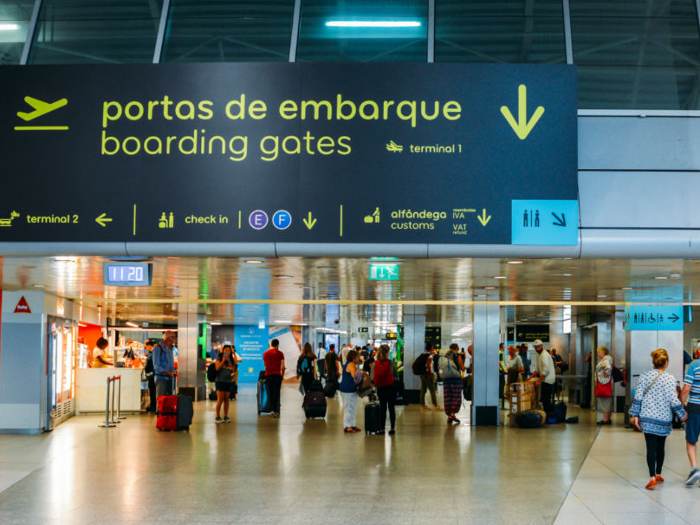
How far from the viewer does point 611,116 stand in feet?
31.0

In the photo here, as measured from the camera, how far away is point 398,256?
9.32m

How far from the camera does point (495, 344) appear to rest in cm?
1698

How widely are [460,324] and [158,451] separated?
1808 cm

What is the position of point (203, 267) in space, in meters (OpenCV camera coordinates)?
(-1.95, 0.06, 10.89)

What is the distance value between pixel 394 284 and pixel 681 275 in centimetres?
450

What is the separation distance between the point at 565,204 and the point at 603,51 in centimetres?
278

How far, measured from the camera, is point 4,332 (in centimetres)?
1487

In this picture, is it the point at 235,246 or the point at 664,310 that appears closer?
the point at 235,246

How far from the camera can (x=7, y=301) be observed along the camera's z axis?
14.9 m

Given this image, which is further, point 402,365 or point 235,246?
point 402,365

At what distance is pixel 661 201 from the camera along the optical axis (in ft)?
30.4

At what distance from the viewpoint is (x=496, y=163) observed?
29.8 ft

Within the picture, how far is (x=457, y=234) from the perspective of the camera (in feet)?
29.4

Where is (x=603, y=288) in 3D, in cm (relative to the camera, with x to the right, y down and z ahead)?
(425, 44, 1381)

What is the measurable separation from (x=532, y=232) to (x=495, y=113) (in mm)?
1399

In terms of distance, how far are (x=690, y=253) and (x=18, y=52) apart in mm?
8942

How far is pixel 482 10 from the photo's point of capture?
1075 centimetres

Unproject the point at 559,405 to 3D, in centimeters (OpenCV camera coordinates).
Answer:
(455, 312, 1788)

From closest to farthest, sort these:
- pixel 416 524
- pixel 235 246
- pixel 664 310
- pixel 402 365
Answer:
1. pixel 416 524
2. pixel 235 246
3. pixel 664 310
4. pixel 402 365

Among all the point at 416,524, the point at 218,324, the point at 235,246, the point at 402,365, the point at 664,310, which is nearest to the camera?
the point at 416,524

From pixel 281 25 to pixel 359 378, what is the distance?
23.2ft

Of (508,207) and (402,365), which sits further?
(402,365)
